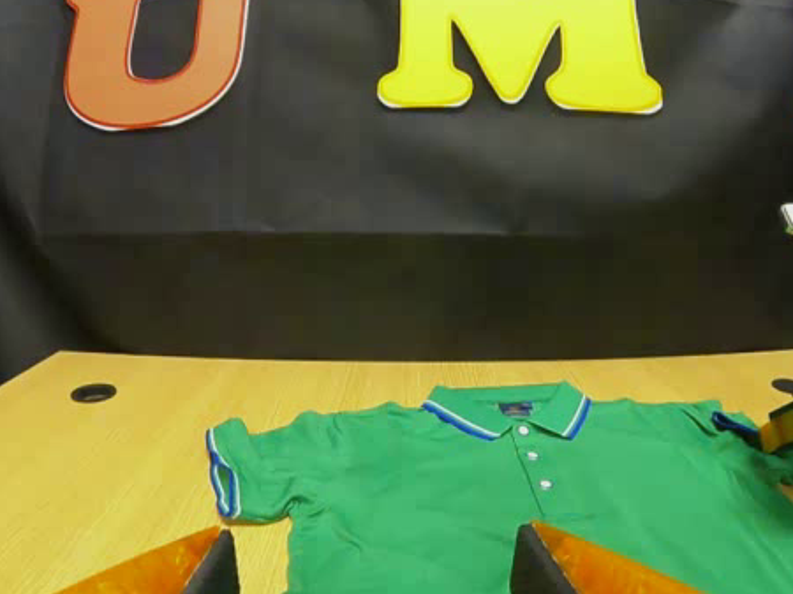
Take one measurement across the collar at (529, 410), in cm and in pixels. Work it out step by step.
True span ≈ 15.3 cm
Endpoints: (427, 410), (587, 410)
Apparent span = 587 − 427 = 160 px
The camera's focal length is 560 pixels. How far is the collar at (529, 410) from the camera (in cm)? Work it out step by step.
Depth = focal length × true span / apparent span = 560 × 15.3 / 160 = 53.5 cm
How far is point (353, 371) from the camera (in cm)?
64.4
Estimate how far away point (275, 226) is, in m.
0.636
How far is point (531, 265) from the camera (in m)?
0.628
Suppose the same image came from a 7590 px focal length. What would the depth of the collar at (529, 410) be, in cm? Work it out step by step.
Depth = focal length × true span / apparent span = 7590 × 15.3 / 160 = 725.8 cm
